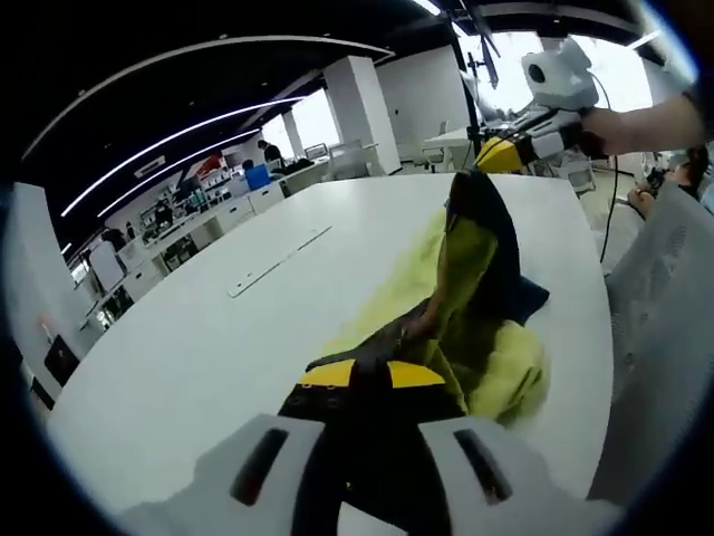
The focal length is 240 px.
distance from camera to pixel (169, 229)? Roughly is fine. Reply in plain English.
About 349 cm.
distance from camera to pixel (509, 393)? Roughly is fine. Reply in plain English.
About 12 cm.
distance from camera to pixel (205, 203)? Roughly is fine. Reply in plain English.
About 453 cm.
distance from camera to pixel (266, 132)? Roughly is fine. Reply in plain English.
About 595 cm.
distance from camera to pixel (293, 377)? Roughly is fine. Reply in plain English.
About 22 cm.
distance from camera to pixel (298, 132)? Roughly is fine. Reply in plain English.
About 547 cm.
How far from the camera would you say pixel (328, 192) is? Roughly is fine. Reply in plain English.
93 cm, roughly.
